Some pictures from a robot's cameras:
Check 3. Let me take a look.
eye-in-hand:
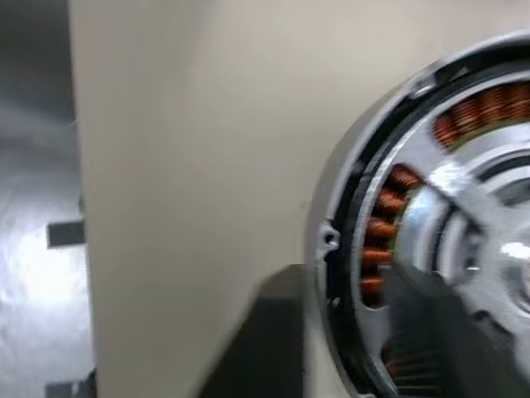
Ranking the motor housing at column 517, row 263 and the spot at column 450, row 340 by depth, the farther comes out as the motor housing at column 517, row 263.
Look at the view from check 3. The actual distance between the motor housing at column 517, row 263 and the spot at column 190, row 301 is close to 73 mm.
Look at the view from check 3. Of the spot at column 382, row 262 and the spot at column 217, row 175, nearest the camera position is the spot at column 382, row 262.
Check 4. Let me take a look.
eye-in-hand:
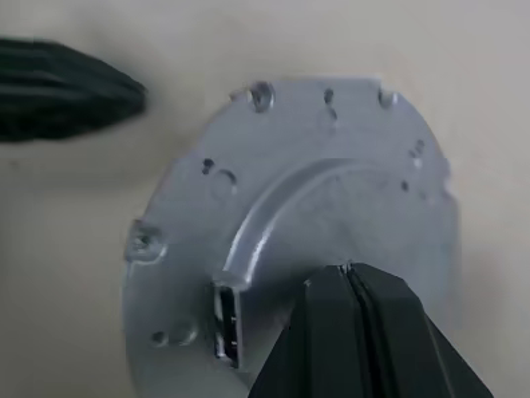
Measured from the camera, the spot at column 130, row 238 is 95 mm away.
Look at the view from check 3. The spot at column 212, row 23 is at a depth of 138 mm.
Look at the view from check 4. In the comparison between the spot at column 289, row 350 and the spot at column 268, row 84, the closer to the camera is the spot at column 289, row 350.
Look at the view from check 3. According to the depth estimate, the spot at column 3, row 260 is 718 mm from the camera.
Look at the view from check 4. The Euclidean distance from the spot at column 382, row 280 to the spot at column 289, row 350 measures 24 mm.
